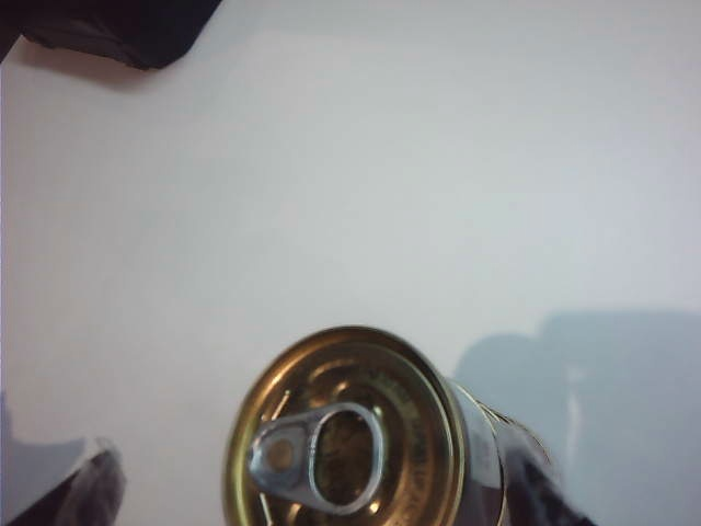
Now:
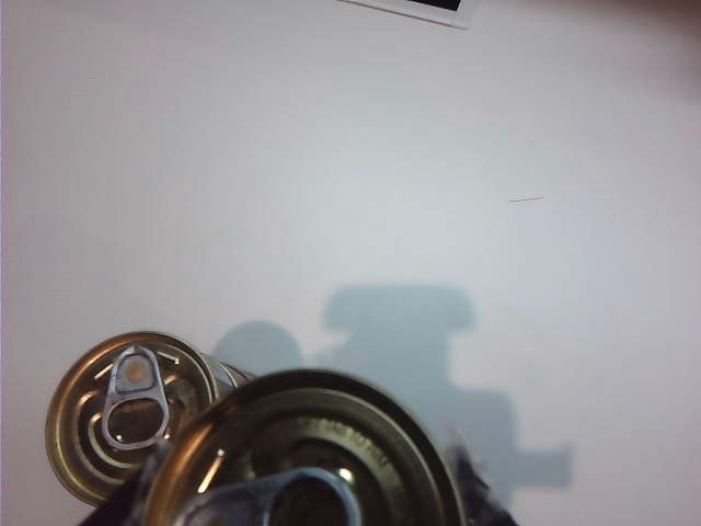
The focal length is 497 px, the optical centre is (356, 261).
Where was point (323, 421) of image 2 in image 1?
moved
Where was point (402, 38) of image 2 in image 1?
out of view
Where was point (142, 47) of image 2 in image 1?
[397, 52]
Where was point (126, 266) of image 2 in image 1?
[375, 274]
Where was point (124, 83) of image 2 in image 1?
[379, 91]
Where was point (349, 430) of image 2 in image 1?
moved
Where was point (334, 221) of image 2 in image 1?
[619, 229]
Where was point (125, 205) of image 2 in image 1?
[376, 212]
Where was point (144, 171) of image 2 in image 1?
[394, 177]
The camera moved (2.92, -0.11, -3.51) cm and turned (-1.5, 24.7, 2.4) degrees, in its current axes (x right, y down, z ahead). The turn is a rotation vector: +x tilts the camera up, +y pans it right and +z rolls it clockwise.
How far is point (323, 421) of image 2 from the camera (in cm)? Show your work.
Same point in image 1: it moved, so can't triangulate
Depth by eye ≈ 8.8 cm
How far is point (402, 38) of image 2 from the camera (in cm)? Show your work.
Same point in image 1: out of view, so can't triangulate
Depth by eye ≈ 37.4 cm
